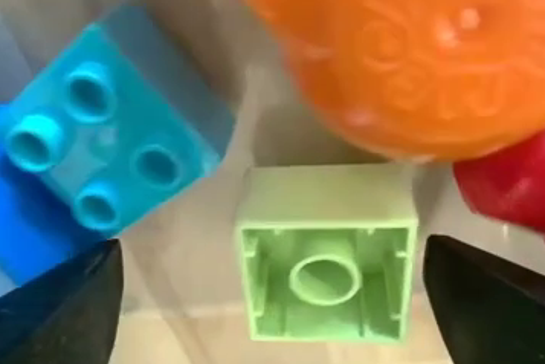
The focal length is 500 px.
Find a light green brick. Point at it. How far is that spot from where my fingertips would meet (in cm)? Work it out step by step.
Where the fingertips would meet: at (287, 266), depth ≈ 10.9 cm
Light green brick: at (328, 273), depth ≈ 10.1 cm
Forward = object depth - fingertip depth = 10.1 - 10.9 = -0.8 cm
Right of the fingertips ≈ 0.8 cm
Down from the fingertips ≈ 0.0 cm
Total distance = √(forward² + right² + down²) = √((-0.8)² + 0.8² + 0.0²) = 1.1 cm
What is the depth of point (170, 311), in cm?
14.6
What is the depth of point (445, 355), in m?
0.141
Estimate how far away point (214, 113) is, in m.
0.098
